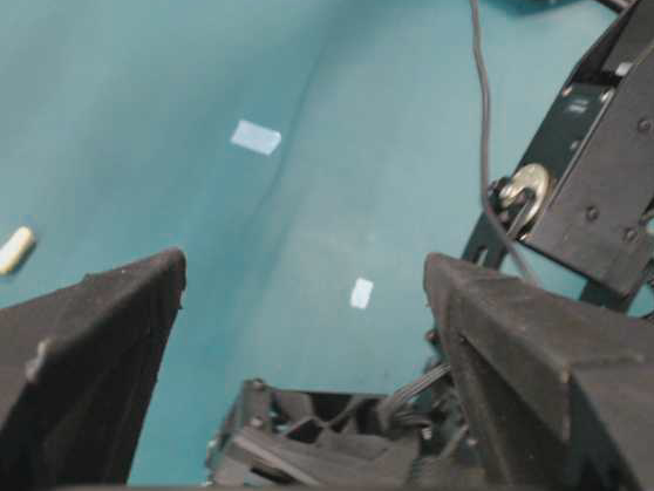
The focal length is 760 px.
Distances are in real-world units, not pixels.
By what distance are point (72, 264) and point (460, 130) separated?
272mm

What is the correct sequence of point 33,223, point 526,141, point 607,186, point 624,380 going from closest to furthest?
point 624,380
point 607,186
point 33,223
point 526,141

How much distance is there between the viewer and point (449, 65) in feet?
1.772

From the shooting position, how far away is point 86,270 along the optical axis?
389mm

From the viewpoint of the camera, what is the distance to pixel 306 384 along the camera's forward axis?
1.335 ft

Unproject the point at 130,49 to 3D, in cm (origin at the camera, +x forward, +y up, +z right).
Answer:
(45.1, 11.7, -11.7)

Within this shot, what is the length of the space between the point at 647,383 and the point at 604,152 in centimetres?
18.5

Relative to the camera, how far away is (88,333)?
104mm

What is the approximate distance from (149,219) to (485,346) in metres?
0.317

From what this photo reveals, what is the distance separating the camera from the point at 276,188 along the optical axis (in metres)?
0.449

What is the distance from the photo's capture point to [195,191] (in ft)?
1.410

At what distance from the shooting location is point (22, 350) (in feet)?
0.309

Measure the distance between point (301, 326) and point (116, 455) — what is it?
30.1 cm

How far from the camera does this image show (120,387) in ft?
0.417

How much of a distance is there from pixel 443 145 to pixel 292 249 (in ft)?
0.457

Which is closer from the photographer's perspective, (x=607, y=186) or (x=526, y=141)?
(x=607, y=186)

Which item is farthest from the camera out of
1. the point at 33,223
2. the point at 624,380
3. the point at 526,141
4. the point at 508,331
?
the point at 526,141

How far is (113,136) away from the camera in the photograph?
1.393 feet

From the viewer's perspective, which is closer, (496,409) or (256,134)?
(496,409)

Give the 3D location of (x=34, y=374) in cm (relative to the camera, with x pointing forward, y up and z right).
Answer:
(8.9, -1.5, -3.4)

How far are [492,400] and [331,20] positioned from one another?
0.431m

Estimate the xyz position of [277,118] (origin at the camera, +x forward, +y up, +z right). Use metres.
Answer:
(0.469, 0.078, -0.031)

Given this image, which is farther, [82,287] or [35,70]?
[35,70]
